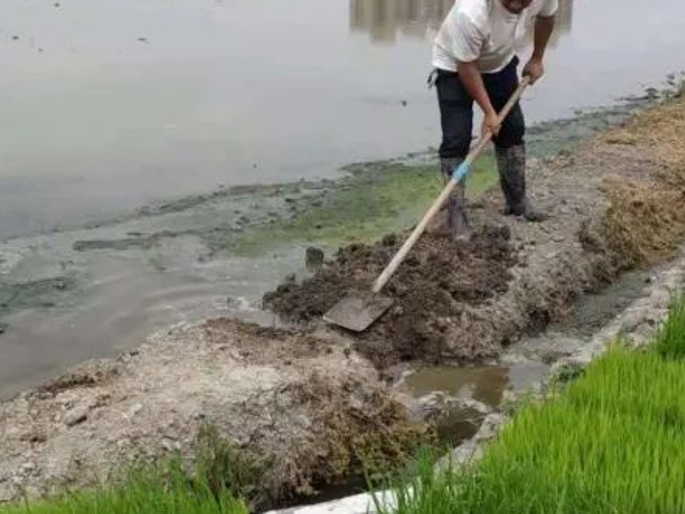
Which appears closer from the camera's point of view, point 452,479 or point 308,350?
point 452,479

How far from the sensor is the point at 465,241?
582cm

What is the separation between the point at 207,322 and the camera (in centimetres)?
497

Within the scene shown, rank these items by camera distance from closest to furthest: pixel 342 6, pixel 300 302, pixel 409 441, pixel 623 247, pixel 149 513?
pixel 149 513, pixel 409 441, pixel 300 302, pixel 623 247, pixel 342 6

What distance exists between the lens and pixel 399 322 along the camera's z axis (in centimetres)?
509

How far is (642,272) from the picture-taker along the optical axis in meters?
6.47

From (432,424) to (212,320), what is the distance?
116cm

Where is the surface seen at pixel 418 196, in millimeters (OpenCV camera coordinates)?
(511, -408, 7647)

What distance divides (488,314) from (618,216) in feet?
5.74

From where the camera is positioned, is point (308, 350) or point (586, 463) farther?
point (308, 350)

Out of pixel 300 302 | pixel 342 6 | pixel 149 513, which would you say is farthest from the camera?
pixel 342 6

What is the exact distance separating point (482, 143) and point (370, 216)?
5.56ft

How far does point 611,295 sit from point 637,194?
122 cm

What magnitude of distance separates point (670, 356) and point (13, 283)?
3.73m

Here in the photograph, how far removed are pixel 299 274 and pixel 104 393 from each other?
7.06 ft

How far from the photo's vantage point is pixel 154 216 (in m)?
7.20

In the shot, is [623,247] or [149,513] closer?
[149,513]

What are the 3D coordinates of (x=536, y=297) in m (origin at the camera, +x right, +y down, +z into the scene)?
(0.96, 0.20, 5.60)

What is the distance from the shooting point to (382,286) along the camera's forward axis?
17.5 ft

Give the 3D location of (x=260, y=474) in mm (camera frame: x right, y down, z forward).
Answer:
(-286, 754, 3831)

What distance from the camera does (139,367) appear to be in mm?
4471

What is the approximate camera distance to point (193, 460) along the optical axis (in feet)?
12.3

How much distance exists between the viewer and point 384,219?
7153mm
